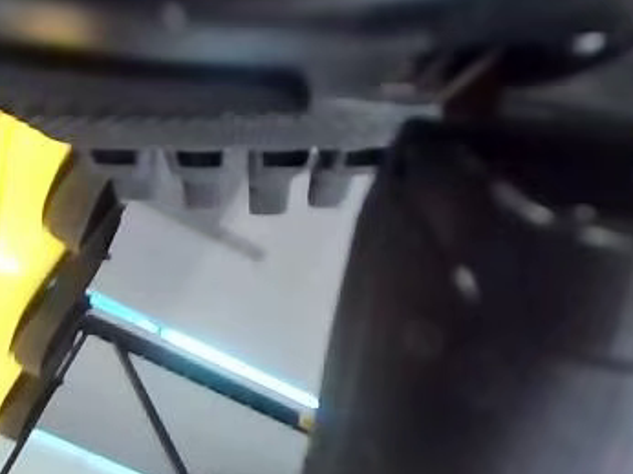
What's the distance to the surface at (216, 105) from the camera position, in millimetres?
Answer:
62 millimetres
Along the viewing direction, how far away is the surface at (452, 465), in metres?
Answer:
0.054 metres
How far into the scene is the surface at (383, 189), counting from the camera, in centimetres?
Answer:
6.3 centimetres
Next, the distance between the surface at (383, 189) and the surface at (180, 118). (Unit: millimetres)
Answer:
26 millimetres
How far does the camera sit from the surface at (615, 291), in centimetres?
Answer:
4.6 centimetres
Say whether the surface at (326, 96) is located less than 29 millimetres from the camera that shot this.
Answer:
no
